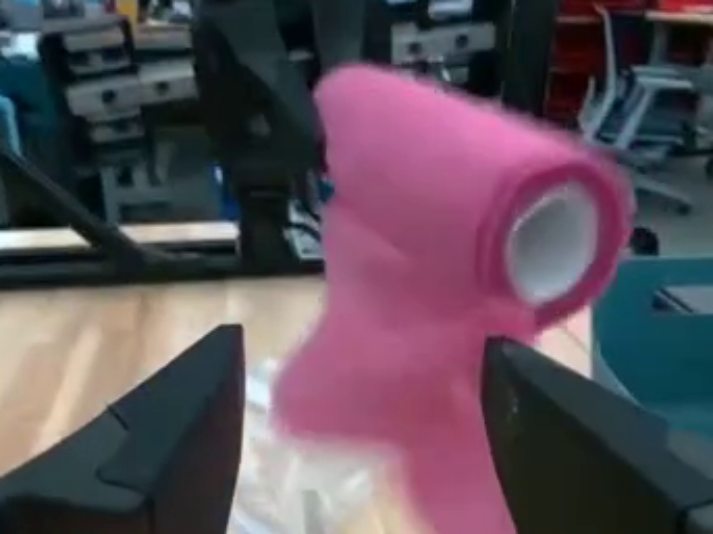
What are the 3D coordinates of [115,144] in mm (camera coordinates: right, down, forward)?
(-96, -49, 260)

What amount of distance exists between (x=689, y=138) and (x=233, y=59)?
404.2cm

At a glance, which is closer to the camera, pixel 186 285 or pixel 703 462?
pixel 703 462

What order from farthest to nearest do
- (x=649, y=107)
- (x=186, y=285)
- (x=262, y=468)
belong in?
(x=649, y=107)
(x=186, y=285)
(x=262, y=468)

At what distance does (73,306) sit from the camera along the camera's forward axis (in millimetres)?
634

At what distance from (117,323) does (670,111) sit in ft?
11.999

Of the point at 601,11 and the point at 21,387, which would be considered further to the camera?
the point at 601,11

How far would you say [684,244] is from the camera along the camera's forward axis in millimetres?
3056

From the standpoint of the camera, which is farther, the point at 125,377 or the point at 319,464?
the point at 125,377

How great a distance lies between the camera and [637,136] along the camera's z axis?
138.19 inches

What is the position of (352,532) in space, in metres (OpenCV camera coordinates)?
(-0.003, 0.153, 0.394)

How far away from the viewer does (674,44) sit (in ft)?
12.320

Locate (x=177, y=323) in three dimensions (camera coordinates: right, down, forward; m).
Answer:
(-0.165, 0.052, 0.612)

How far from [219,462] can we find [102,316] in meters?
0.578

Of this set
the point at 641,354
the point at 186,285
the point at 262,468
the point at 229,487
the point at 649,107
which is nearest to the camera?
the point at 229,487

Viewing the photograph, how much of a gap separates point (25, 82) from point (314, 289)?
6.360 ft

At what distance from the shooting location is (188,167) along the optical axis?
3080mm

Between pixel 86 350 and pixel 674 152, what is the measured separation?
3812 millimetres

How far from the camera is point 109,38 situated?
0.797 ft

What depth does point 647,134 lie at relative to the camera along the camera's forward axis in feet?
11.576

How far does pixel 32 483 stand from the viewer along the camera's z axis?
58 mm

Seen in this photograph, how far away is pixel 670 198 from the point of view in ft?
11.453

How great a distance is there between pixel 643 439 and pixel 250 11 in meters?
0.200
